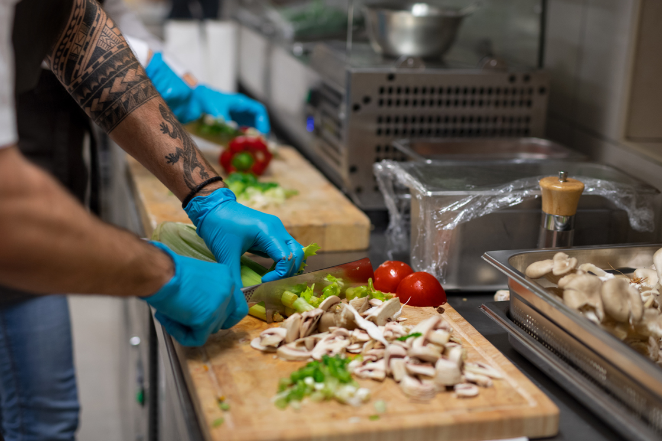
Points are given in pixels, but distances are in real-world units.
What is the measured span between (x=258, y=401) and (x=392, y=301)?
0.96 feet

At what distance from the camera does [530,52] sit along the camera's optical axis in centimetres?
181

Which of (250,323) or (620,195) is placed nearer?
(250,323)

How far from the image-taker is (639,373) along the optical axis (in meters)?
0.77

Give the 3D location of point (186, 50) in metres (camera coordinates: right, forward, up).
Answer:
(-0.67, 3.06, 0.79)

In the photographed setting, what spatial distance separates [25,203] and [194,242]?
594 millimetres

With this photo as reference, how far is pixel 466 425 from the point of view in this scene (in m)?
0.81

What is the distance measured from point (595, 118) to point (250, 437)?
4.29ft

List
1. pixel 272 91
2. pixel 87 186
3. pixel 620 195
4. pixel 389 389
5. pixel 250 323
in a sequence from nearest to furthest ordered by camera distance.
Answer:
pixel 389 389 < pixel 250 323 < pixel 620 195 < pixel 87 186 < pixel 272 91

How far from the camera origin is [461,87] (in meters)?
1.62

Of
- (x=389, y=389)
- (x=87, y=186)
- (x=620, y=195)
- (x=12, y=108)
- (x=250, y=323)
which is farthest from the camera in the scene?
(x=87, y=186)

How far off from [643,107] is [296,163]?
973mm

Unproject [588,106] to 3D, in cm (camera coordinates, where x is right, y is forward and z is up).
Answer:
(67, 171, 30)

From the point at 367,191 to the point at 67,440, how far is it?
3.27ft

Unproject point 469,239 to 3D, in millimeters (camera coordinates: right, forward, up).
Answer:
(263, 1250, -36)

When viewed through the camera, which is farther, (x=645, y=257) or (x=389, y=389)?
(x=645, y=257)

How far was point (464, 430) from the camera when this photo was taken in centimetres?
81

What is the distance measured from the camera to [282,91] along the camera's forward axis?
2.35 metres

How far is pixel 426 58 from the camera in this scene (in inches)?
69.4

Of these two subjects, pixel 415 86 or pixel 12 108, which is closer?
pixel 12 108

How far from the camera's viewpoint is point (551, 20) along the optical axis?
6.18ft

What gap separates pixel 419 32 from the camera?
172 cm

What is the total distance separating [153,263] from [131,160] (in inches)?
48.0
